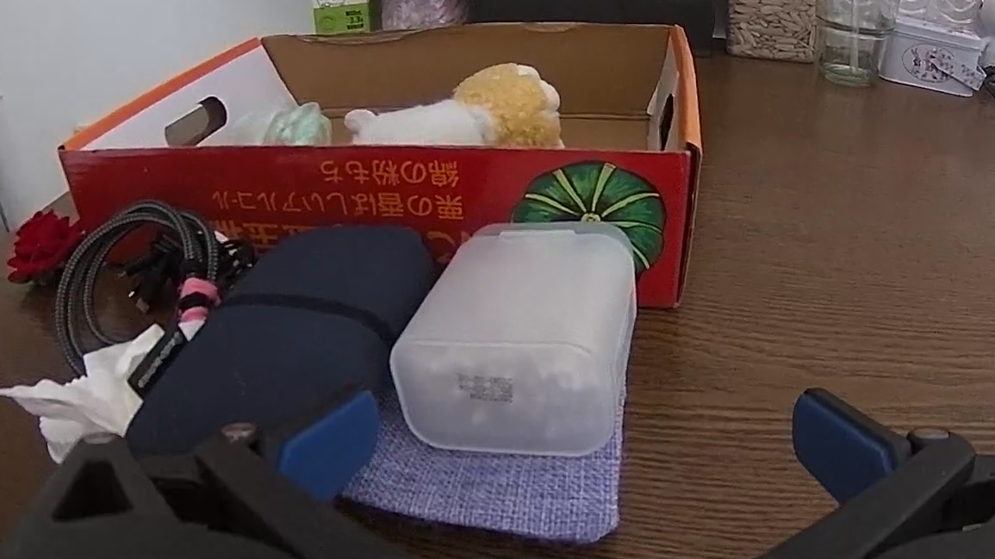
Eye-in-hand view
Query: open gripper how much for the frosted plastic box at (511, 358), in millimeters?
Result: 67 millimeters
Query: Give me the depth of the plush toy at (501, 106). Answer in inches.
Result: 12.9 inches
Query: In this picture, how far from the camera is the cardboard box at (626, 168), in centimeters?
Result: 23.1 centimeters
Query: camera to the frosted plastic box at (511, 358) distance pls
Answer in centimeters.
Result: 17.1 centimeters
